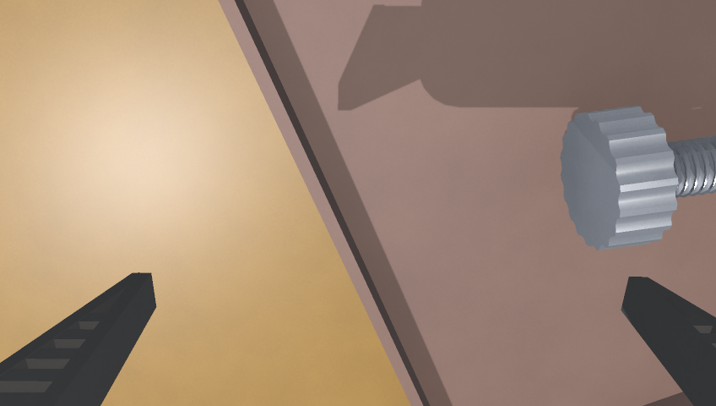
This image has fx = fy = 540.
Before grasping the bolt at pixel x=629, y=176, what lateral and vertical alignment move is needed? Needs 7.7 centimeters to the right and 0.7 centimeters up to point at the bolt at pixel x=629, y=176.
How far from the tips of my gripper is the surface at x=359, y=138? I'd put it at 9.7 centimeters.
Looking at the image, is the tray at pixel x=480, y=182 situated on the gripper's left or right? It's right for the tray at pixel x=480, y=182.
